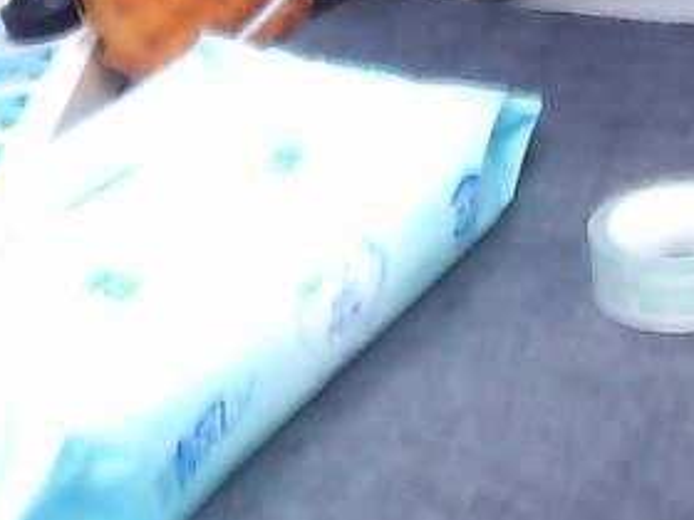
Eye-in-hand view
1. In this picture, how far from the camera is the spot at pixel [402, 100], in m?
0.328 m
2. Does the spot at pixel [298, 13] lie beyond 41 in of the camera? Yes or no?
no
